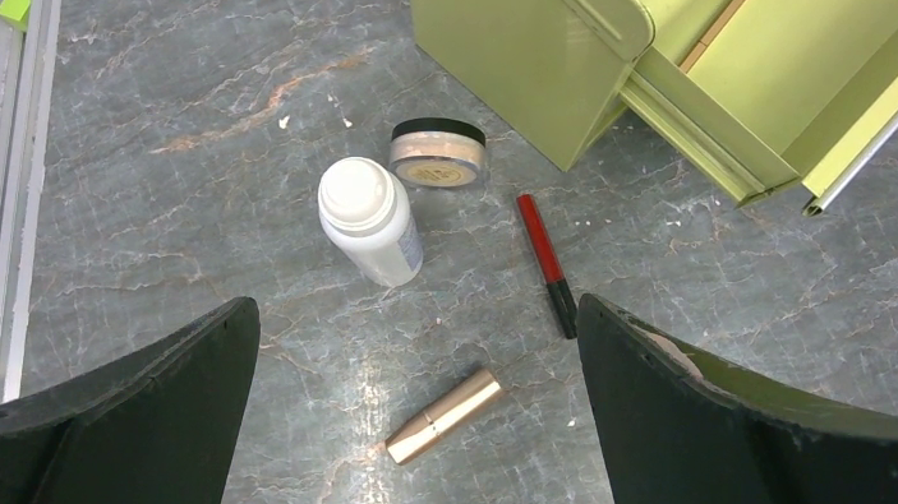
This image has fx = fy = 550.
Input: If the photo were rotated 90 degrees clockwise, which would be further left: the rose-gold tube or the white bottle near (x=371, y=220)?
[a] the white bottle
[b] the rose-gold tube
Output: b
Input: If detections are sorted by top-left-origin y in ascending order, which comes first, the rose-gold tube or the white bottle near (x=371, y=220)?
[a] the rose-gold tube
[b] the white bottle
Output: b
